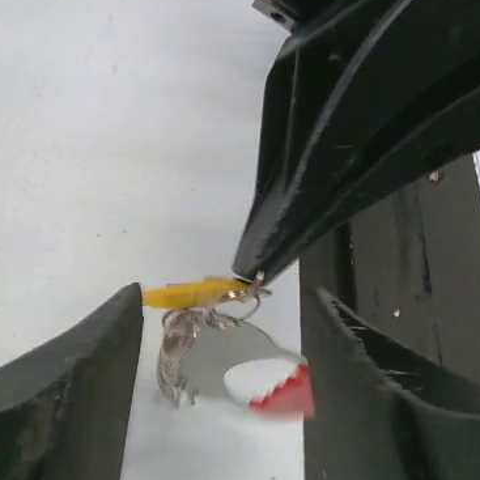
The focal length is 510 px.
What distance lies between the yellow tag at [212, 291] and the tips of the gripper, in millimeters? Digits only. 51
